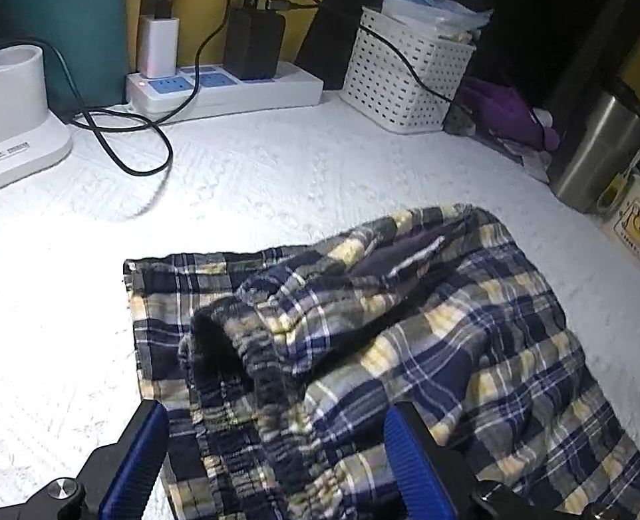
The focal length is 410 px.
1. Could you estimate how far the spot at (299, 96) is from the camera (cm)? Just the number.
37.1
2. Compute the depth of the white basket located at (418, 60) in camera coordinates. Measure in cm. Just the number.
33.5
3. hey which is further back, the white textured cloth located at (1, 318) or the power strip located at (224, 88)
power strip
